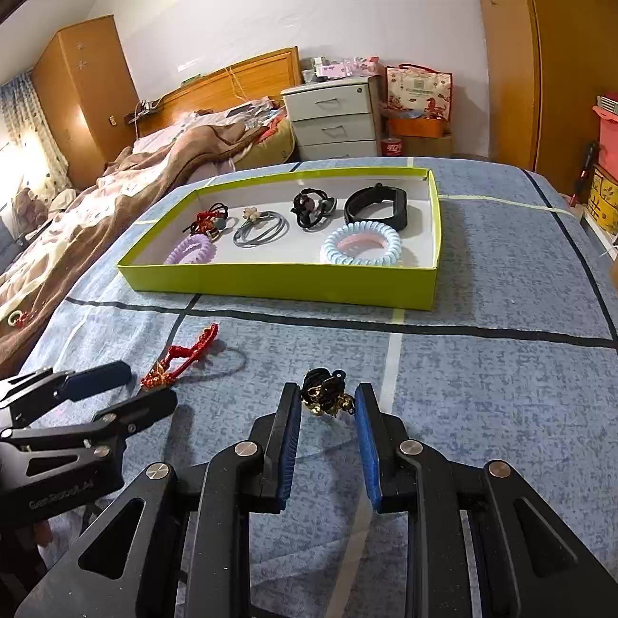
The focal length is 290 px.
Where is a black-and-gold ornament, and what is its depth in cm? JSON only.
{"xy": [326, 392], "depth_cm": 11.6}
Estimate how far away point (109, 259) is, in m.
0.319
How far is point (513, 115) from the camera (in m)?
0.749
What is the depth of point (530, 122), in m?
0.604
